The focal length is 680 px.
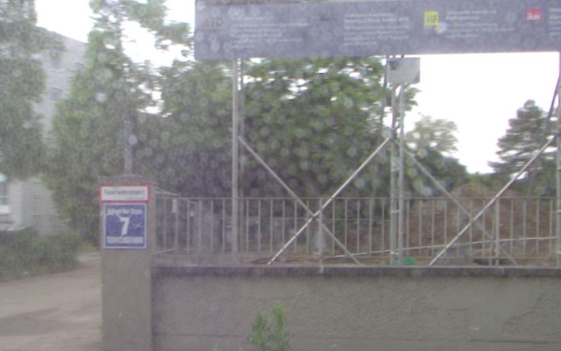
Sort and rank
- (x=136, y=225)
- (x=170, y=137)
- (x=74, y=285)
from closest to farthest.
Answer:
(x=136, y=225) → (x=74, y=285) → (x=170, y=137)

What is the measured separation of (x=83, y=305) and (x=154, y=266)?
595 cm

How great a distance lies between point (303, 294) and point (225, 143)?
32468 mm

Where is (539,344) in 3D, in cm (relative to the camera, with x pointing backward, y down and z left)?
(-773, 178, -278)

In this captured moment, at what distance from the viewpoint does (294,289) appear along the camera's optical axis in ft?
25.3

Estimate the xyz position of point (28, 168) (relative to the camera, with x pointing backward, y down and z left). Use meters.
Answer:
(-20.30, -0.24, 7.76)

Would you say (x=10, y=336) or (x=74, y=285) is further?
(x=74, y=285)

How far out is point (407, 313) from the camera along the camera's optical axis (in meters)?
7.74

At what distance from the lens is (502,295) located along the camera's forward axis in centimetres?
778

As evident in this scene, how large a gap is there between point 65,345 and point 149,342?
120 cm

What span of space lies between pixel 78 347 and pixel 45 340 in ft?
2.27

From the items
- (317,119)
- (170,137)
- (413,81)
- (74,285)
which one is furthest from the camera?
(170,137)

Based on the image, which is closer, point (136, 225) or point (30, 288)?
point (136, 225)

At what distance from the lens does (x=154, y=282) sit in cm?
769

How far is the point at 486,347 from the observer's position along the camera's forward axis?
773 centimetres

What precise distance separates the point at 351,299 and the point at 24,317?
5878mm

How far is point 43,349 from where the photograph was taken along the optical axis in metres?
7.71

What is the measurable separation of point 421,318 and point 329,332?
3.35 ft

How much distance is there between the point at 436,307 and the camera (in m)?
7.74

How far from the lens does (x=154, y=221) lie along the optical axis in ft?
25.9

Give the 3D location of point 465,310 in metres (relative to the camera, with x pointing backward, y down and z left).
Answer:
(-7.74, 1.44, -2.01)

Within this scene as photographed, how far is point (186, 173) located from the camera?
34856 millimetres

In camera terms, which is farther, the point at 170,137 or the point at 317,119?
the point at 170,137
